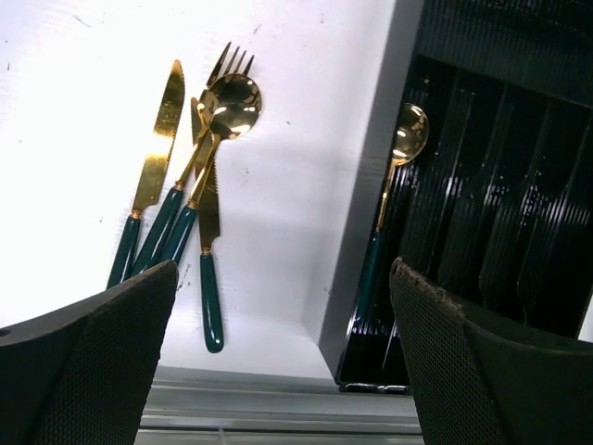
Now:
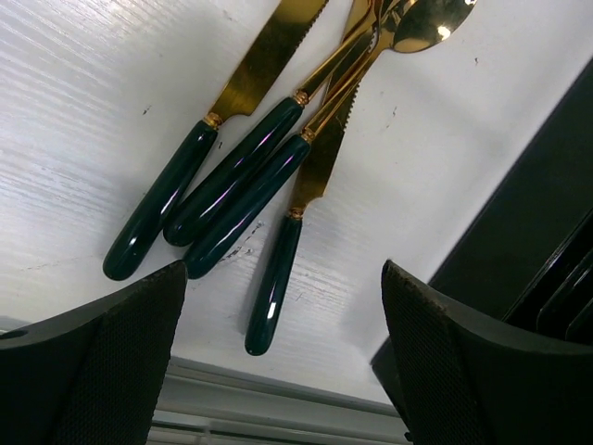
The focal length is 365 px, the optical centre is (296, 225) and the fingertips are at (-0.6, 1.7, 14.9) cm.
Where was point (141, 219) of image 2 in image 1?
[112, 281]
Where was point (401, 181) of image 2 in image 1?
[274, 209]
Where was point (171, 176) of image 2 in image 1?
[121, 252]
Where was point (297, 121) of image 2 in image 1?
[185, 198]
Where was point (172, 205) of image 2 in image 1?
[128, 268]
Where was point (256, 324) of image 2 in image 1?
[205, 330]
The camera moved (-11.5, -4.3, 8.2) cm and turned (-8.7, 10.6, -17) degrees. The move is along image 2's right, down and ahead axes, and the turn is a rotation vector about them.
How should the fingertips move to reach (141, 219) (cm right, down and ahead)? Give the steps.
Match in image 1: (112, 281)
Lens distortion: small
Without the rotation = (112, 281) rotated by (8.7, -10.6, 17) degrees = (17, 155)
Parallax in x = 17 - 141 = -124 px
Pixels from centre = 17 - 296 = -279 px
Depth = (focal length × move right - pixels from centre × move ahead) / parallax = (365 × (-11.5) - (-279) × 8.2) / (-124) = (-4197.5 - (-2287.8)) / (-124) = -1909.7 / (-124) = 15.4 cm
Right of the camera = (x - centre x) × depth / focal length = (141 - 296) × 15.4 / 365 = -6.5 cm
Down from the camera = (y - centre y) × depth / focal length = (219 - 225) × 15.4 / 365 = -0.3 cm
Offset = (right, down, depth) - fingertips = (-6.5, -0.3, 15.4) - (-0.6, 1.7, 14.9) = (-5.9, -2.0, 0.5) cm
If I closed now, would that point be between the fingertips? no
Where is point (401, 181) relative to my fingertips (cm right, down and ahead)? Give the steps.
Match in image 1: (274, 209)
Lens distortion: small
Without the rotation = (274, 209) rotated by (8.7, -10.6, 17) degrees = (219, 136)
Parallax in x = 219 - 401 = -182 px
Pixels from centre = 219 - 296 = -77 px
Depth = (focal length × move right - pixels from centre × move ahead) / parallax = (365 × (-11.5) - (-77) × 8.2) / (-182) = (-4197.5 - (-631.4)) / (-182) = -3566.1 / (-182) = 19.6 cm
Right of the camera = (x - centre x) × depth / focal length = (401 - 296) × 19.6 / 365 = 5.6 cm
Down from the camera = (y - centre y) × depth / focal length = (181 - 225) × 19.6 / 365 = -2.4 cm
Offset = (right, down, depth) - fingertips = (5.6, -2.4, 19.6) - (-0.6, 1.7, 14.9) = (6.2, -4.1, 4.7) cm
If I closed now, would that point be between the fingertips? no
